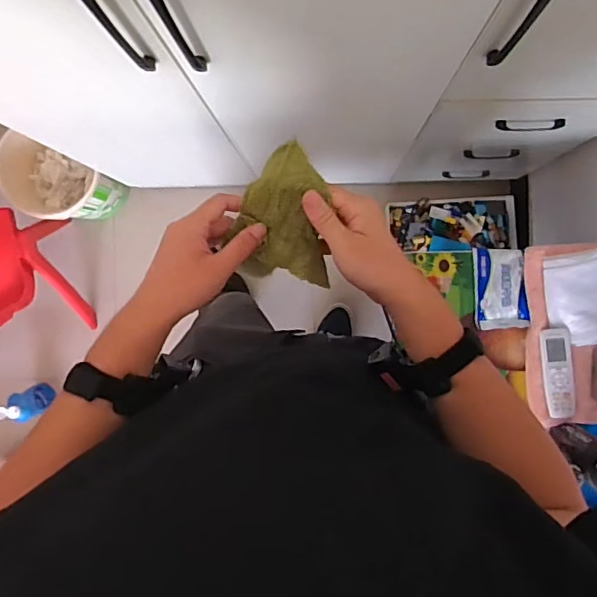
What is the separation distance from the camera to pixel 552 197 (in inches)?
47.19

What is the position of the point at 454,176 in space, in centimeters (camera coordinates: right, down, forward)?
(39.9, -31.2, 131.9)

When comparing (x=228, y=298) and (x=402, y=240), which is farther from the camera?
(x=402, y=240)

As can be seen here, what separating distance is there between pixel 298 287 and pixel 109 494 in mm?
1218

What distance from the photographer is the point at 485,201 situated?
1453 millimetres

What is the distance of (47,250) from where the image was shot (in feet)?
4.968

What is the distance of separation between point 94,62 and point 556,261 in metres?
0.886

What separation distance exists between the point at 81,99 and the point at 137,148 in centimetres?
19.0

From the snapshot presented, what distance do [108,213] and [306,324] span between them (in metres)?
0.633

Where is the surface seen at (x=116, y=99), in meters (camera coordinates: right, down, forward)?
(-0.345, -0.379, 1.015)

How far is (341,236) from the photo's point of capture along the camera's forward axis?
466 mm

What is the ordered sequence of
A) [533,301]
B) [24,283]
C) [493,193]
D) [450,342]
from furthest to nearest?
[493,193] → [24,283] → [533,301] → [450,342]

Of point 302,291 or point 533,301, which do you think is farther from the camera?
point 302,291

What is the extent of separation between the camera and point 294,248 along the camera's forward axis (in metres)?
0.506

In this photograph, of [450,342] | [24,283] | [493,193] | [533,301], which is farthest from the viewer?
[493,193]

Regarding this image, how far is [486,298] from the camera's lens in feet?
3.118

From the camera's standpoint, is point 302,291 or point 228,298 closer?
point 228,298

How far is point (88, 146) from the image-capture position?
1.138m

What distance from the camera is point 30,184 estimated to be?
55.64 inches

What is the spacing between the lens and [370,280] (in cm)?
46.6

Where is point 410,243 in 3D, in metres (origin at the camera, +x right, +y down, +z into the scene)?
(0.317, -0.157, 1.473)

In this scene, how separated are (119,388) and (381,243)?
0.262m

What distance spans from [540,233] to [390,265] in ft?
3.193
